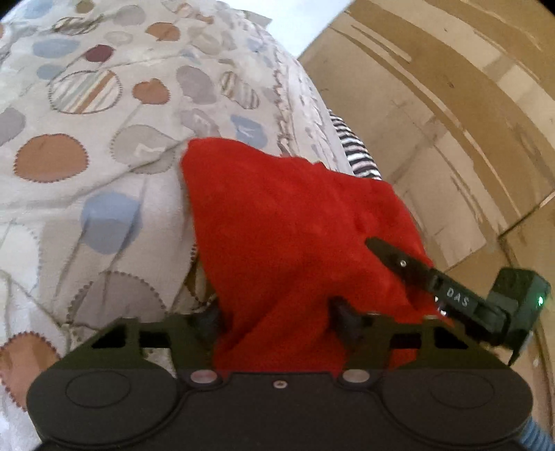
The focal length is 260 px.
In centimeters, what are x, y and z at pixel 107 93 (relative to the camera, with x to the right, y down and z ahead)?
(-17.1, -14.6, 18.3)

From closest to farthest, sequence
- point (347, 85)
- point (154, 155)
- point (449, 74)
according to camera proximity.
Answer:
point (154, 155)
point (449, 74)
point (347, 85)

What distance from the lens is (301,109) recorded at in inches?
17.91

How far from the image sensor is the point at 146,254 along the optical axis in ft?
0.508

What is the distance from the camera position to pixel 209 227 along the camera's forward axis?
164 mm

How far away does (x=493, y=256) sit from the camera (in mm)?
582

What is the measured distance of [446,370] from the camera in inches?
2.12

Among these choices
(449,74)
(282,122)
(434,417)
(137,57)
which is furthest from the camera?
(449,74)

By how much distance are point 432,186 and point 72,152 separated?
0.895 m

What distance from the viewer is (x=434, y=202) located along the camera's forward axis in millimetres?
734

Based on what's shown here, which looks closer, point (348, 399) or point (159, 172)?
point (348, 399)

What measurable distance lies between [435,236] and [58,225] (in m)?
0.884

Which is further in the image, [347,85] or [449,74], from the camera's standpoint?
[347,85]

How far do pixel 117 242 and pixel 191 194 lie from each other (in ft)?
0.211

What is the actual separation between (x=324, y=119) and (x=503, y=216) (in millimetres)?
602

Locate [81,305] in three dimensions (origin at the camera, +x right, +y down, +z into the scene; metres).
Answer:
(-0.113, 0.037, 0.112)

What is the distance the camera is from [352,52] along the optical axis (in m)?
0.966

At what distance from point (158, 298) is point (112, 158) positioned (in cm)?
11.6

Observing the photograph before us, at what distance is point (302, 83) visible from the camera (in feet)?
1.705

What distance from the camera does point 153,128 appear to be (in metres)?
0.206

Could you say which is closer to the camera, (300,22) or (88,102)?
(88,102)

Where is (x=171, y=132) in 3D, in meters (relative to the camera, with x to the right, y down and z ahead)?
(-0.106, -0.105, 0.220)

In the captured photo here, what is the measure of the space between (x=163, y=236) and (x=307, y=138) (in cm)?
32.5
